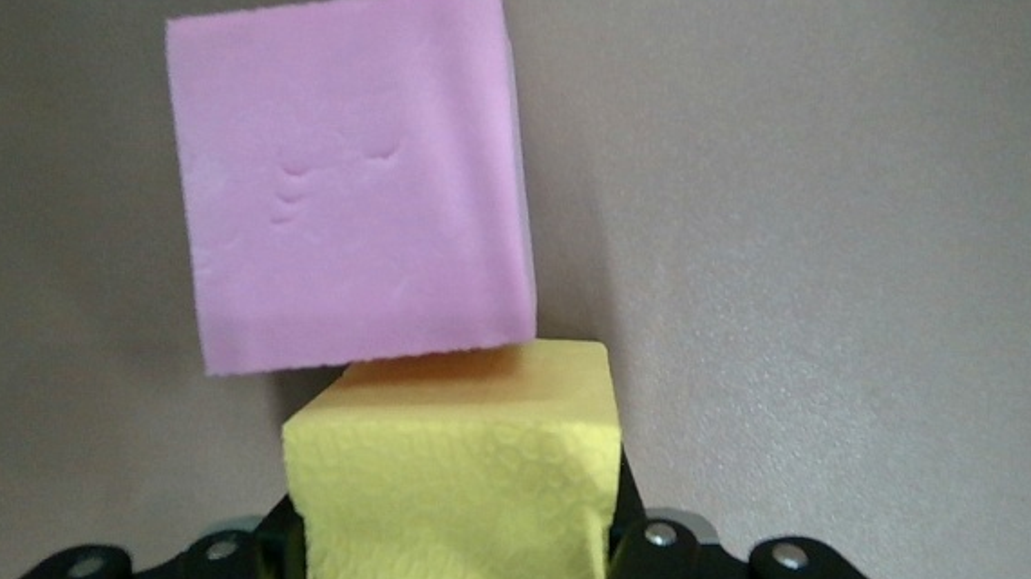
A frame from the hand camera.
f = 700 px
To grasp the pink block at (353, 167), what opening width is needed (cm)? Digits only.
6.0

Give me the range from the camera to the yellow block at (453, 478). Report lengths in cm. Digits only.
11.9

